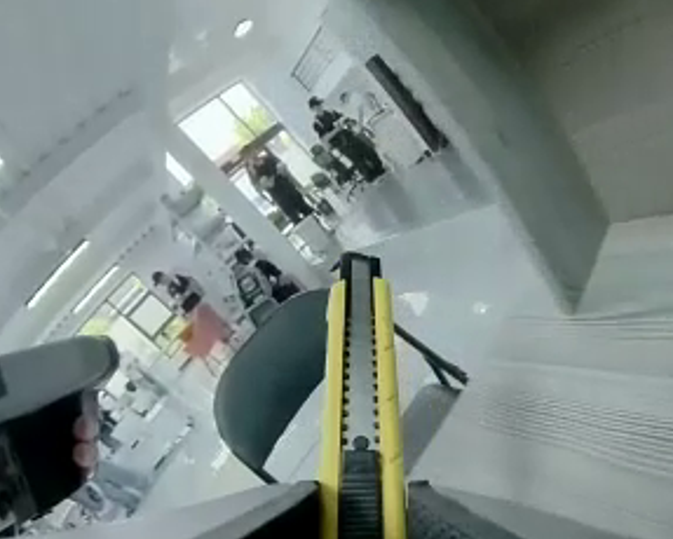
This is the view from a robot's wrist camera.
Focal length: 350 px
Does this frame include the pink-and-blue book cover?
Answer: Nope.
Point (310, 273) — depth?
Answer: 3.77m.
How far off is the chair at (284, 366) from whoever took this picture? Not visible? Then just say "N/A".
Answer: 0.75m.
